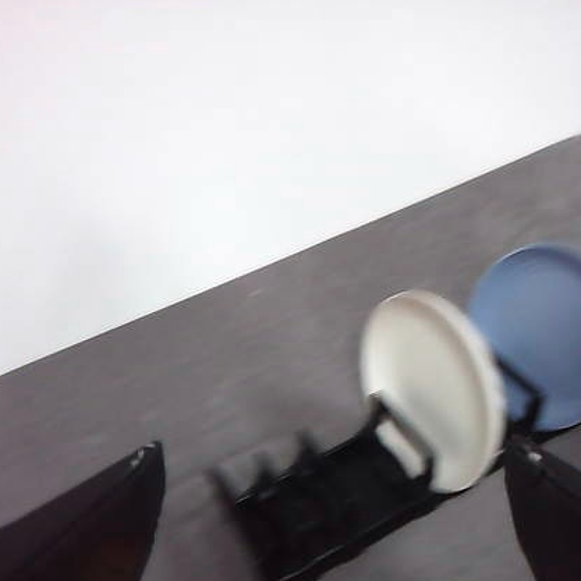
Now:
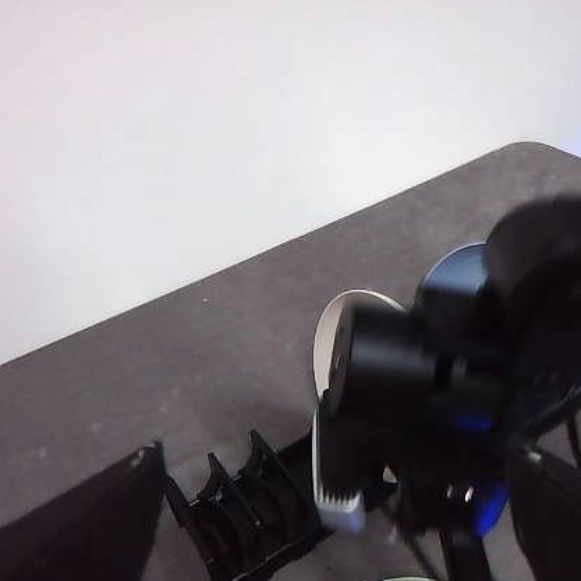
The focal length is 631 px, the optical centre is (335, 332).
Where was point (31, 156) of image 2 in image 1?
[92, 147]
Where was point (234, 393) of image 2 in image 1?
[284, 389]
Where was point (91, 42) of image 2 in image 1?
[153, 33]
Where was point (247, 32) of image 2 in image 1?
[308, 22]
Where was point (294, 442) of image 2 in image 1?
[341, 443]
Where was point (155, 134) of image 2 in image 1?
[213, 125]
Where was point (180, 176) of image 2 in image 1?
[236, 167]
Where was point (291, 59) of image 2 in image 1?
[352, 48]
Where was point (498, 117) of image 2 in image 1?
[564, 108]
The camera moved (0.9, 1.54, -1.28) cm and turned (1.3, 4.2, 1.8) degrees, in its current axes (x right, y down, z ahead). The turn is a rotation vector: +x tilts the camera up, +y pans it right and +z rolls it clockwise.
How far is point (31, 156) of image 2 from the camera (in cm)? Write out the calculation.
In image 1: (92, 147)
Lens distortion: small
With the camera's turn undone = (92, 147) rotated by (-1.3, -4.2, -1.8) degrees = (33, 165)
Parallax in y = 165 - 156 = 9 px, too small to triangulate
Depth by eye: about 76.1 cm
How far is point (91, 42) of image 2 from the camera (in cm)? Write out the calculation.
In image 1: (153, 33)
Lens distortion: small
With the camera's turn undone = (153, 33) rotated by (-1.3, -4.2, -1.8) degrees = (95, 50)
Parallax in y = 50 - 42 = 8 px, too small to triangulate
Depth by eye: about 73.0 cm
